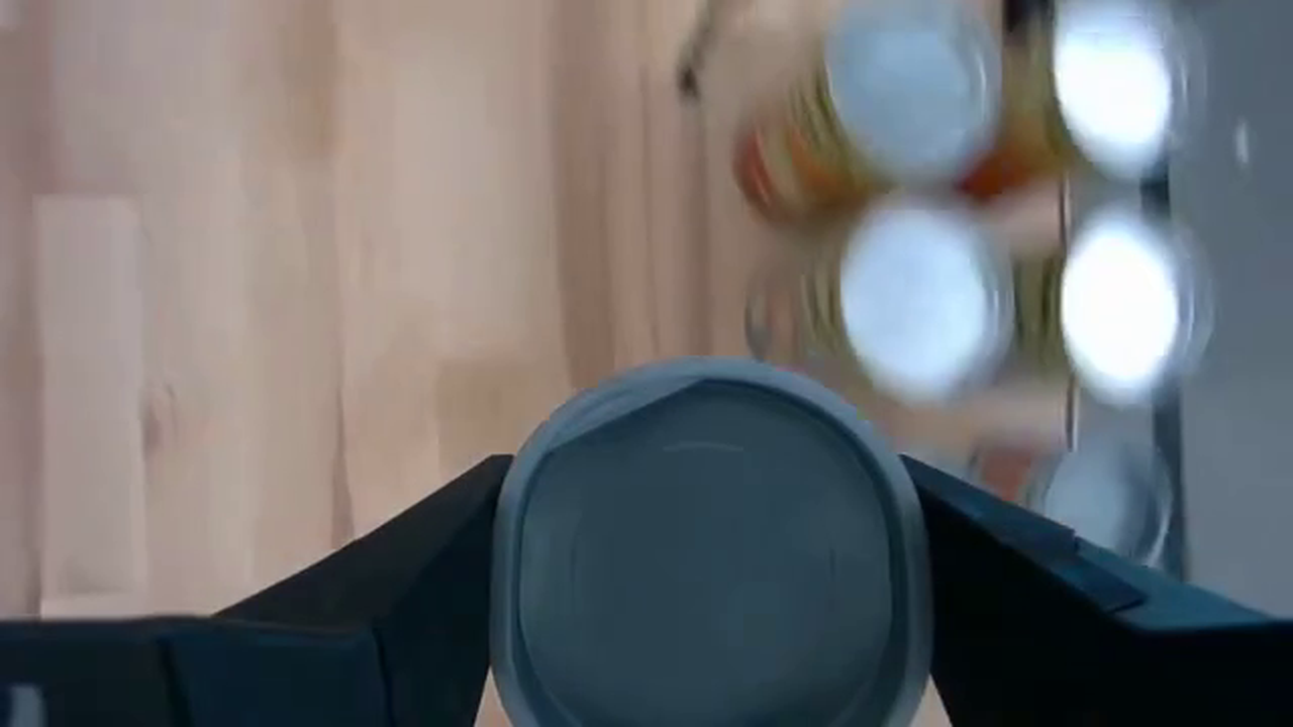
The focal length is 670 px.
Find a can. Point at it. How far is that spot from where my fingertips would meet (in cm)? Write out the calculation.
Where the fingertips would meet: at (706, 480), depth ≈ 10.9 cm
Can: at (881, 122), depth ≈ 23.1 cm
Ahead = object depth − fingertip depth = 23.1 − 10.9 = 12.2 cm
Right of the fingertips ≈ 7.3 cm
Down from the fingertips ≈ -10.4 cm
Total distance = √(ahead² + right² + down²) = √(12.2² + 7.3² + (-10.4)²) = 17.6 cm
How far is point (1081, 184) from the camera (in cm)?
26.7
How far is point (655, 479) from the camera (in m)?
0.091
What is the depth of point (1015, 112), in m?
0.265
